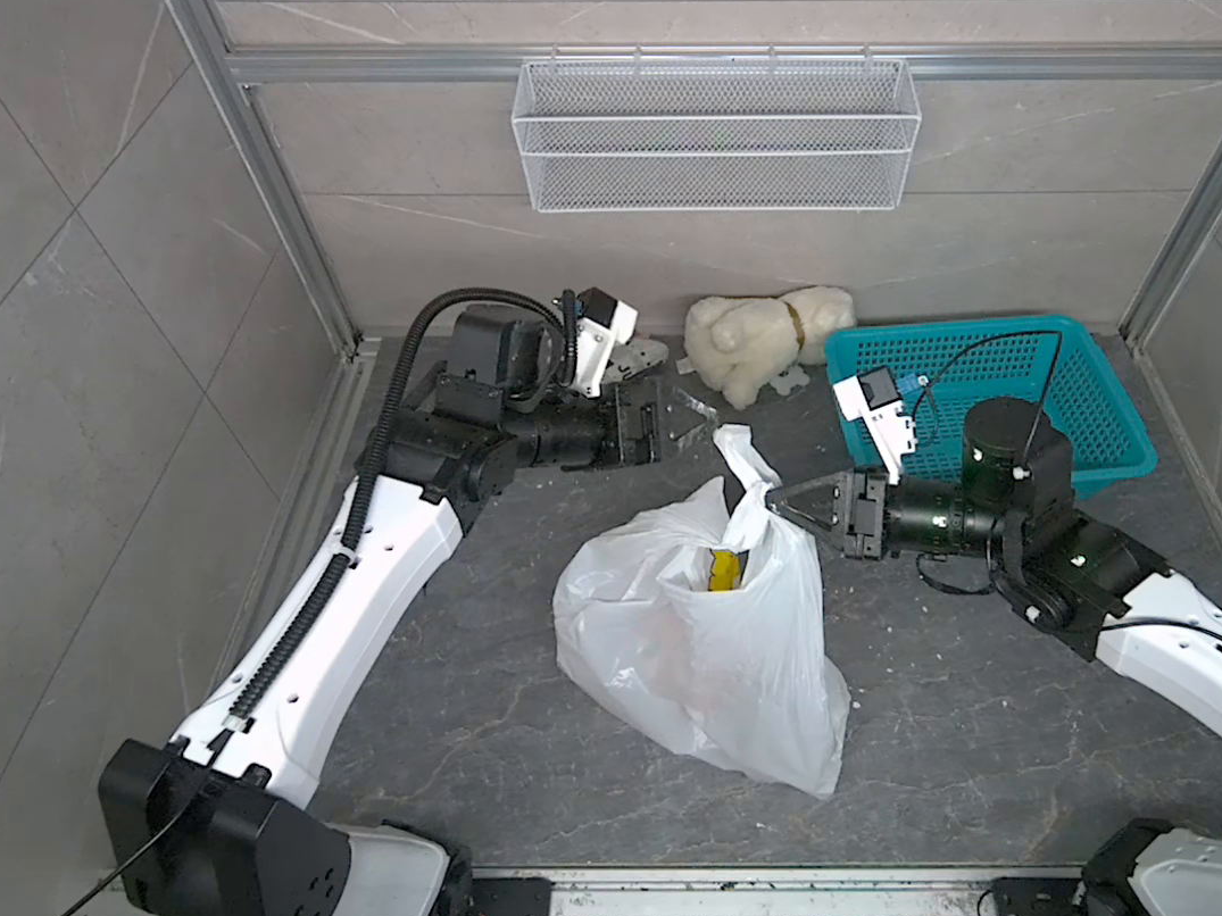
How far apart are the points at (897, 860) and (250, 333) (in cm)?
93.8
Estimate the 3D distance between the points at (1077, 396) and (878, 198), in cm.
38.6
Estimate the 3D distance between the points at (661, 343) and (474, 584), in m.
0.418
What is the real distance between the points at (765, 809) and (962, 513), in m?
0.397
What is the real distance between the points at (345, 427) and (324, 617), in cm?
75.2
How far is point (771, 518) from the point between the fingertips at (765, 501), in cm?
1.6
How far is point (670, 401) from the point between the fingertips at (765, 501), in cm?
11.8
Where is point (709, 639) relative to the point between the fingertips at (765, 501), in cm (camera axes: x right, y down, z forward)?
-4.6, 12.1, 2.8
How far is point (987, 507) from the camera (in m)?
0.588
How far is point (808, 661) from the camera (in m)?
0.706
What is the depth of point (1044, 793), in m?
0.829
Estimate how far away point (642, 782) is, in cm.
83.3
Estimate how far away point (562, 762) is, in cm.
84.8
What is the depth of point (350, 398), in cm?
118.8
